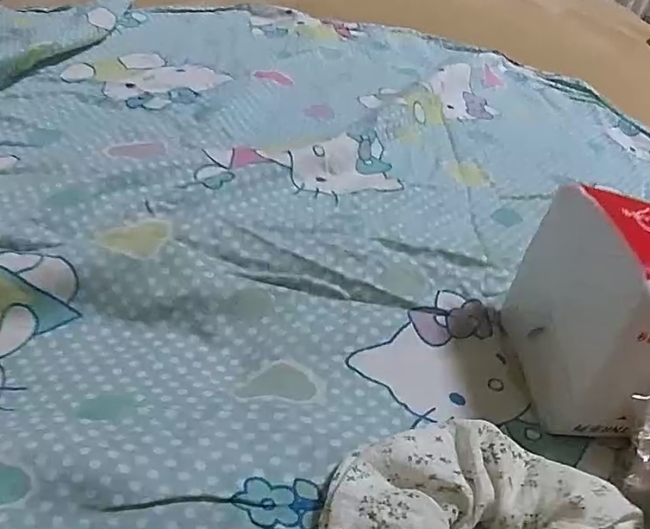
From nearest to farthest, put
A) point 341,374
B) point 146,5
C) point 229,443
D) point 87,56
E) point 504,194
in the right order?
point 229,443 → point 341,374 → point 504,194 → point 87,56 → point 146,5

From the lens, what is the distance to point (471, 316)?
233mm

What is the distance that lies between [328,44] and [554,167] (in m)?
0.22

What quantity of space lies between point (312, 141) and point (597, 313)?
203 millimetres

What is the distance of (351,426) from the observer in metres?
0.17

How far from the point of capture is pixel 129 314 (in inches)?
7.88

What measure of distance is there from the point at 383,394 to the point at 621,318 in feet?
0.29

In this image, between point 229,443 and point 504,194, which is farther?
point 504,194

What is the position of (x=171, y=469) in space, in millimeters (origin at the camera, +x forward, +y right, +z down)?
(151, -49, 61)

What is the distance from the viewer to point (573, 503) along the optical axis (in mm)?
131

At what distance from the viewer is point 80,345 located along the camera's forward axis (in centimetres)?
18.7

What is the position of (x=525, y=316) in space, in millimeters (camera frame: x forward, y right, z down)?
(219, 87, 20)

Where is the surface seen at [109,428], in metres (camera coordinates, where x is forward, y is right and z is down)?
(0.158, -0.072, 0.050)

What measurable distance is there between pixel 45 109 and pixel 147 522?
287 millimetres

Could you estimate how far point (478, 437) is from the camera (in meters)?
0.15

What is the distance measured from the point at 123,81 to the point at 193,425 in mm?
285

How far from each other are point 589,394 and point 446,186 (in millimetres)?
168

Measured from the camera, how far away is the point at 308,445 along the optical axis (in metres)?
0.17

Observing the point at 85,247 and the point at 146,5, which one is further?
the point at 146,5

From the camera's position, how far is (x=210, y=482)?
0.15 meters

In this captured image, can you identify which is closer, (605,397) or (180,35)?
(605,397)

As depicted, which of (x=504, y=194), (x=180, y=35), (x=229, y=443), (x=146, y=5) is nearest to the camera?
(x=229, y=443)

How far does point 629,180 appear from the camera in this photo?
389 millimetres
